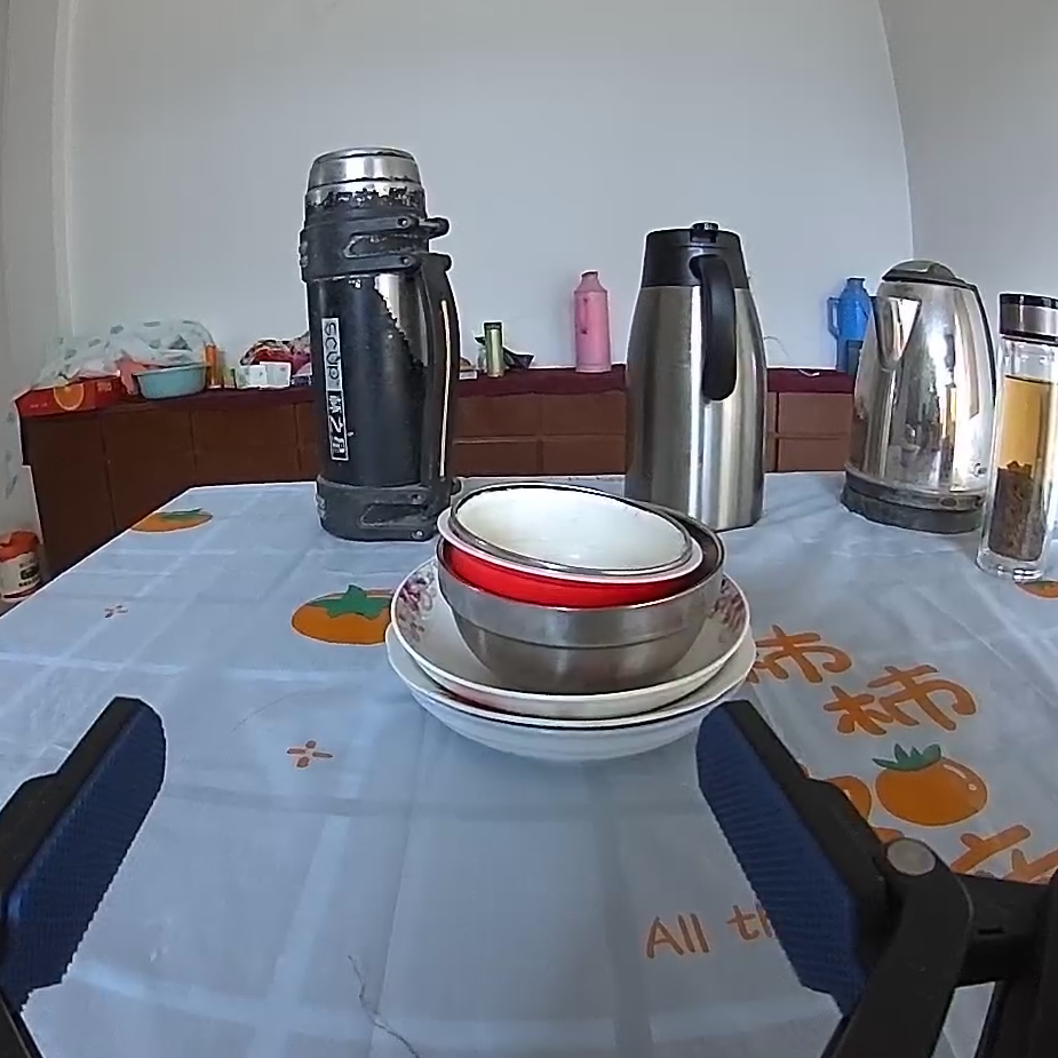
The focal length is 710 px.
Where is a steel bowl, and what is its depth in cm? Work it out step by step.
Pixel: (537, 647)
Edges: (465, 638), (717, 587)
Size in the image = sqrt((717 - 465)^2 + (638 - 587)^2) = 257 px
Physical size ≈ 10.4 cm
Depth = focal length * physical size / size in the image = 710 * 10.4 / 257 = 28.7 cm
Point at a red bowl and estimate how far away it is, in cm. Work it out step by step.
Pixel: (486, 575)
Edges: (442, 566), (671, 593)
Size in the image = sqrt((671 - 442)^2 + (593 - 566)^2) = 231 px
Physical size ≈ 9.0 cm
Depth = focal length * physical size / size in the image = 710 * 9.0 / 231 = 27.7 cm
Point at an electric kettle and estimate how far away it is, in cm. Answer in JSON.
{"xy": [919, 461], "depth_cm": 52.8}
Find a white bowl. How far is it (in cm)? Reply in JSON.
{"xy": [422, 621], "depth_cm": 34.5}
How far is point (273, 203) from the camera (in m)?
2.518
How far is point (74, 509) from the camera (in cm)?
250.0
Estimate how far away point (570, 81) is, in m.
2.245
